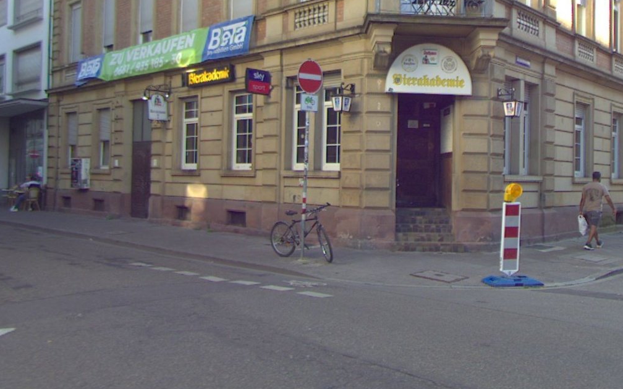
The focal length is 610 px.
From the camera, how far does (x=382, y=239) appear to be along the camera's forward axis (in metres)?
12.5

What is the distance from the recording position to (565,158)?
15816mm

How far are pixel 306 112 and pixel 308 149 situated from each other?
0.81 metres

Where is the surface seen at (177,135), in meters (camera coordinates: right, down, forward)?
(-3.89, -1.66, 17.99)

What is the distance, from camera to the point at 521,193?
13.9 metres

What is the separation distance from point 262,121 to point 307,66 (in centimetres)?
380

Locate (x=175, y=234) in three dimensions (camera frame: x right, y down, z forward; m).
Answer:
(-3.23, 0.91, 14.92)

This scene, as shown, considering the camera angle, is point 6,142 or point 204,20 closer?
point 204,20

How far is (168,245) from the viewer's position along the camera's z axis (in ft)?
43.5

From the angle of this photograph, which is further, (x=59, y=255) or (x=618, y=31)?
(x=618, y=31)

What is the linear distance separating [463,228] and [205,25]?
28.8ft

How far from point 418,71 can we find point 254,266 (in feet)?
16.6

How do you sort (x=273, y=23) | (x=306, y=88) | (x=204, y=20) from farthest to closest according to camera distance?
(x=204, y=20) > (x=273, y=23) > (x=306, y=88)

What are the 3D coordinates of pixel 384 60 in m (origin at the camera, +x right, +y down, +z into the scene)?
(1.52, -2.67, 12.43)

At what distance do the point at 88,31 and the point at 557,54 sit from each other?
15.8 metres

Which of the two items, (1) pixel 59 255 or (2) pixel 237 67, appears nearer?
(1) pixel 59 255

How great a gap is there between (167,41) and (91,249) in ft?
23.7

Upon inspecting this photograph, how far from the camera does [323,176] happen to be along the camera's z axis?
1346 cm

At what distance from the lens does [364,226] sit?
12568 millimetres

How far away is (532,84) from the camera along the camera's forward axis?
14.4m

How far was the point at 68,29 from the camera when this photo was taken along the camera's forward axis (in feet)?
76.6

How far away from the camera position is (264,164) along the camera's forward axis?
14.8m

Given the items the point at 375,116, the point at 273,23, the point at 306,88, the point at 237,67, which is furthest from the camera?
the point at 237,67
